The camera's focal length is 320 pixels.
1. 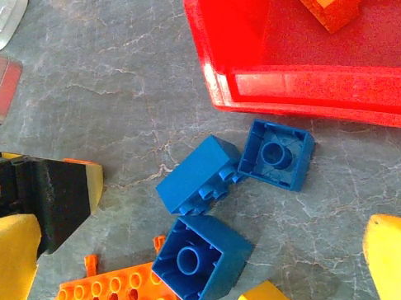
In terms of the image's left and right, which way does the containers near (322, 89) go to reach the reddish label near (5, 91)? left
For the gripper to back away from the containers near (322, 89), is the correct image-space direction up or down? down
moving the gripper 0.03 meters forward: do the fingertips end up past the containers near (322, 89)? no
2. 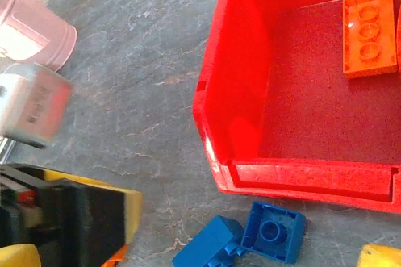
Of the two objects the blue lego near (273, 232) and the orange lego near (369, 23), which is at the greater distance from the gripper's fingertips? orange lego
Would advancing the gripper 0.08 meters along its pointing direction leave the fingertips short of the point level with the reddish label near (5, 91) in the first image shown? yes
